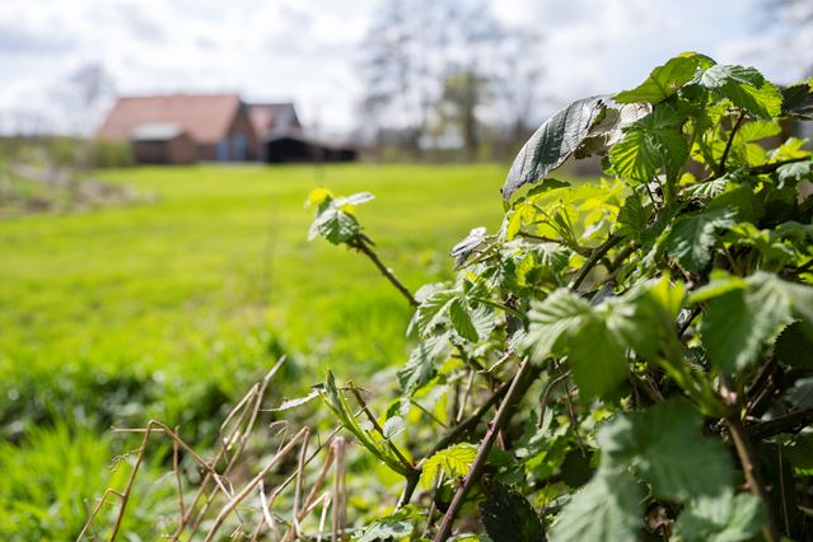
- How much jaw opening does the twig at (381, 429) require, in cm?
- 0.4 cm
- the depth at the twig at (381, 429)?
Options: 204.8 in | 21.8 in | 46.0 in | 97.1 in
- 21.8 in
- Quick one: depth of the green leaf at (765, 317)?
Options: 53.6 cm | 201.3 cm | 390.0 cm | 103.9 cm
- 53.6 cm
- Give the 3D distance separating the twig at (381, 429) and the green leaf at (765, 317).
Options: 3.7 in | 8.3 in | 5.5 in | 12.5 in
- 8.3 in
